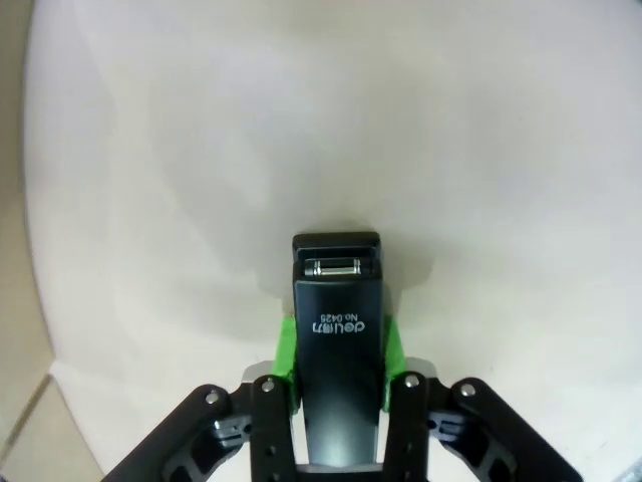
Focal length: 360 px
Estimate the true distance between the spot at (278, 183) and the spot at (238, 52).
5 cm
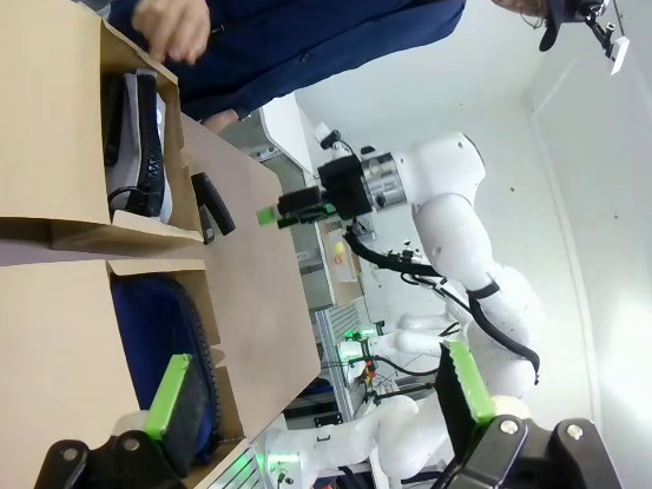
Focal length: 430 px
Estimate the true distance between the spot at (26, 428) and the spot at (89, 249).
24 cm
